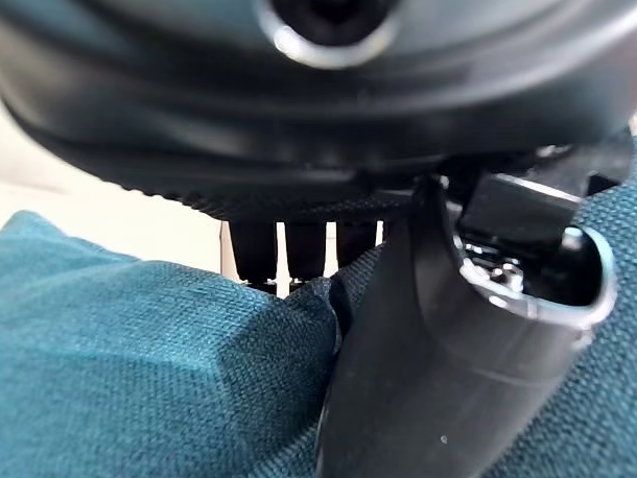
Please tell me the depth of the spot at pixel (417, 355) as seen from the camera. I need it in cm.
Approximately 6.5 cm.
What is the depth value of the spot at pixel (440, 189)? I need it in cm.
Approximately 6.6 cm.
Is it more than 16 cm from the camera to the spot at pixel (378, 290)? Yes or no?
No.
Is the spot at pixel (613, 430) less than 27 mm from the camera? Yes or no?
No.
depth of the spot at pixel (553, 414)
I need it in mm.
Approximately 69 mm.
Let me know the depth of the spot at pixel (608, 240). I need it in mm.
Approximately 79 mm.
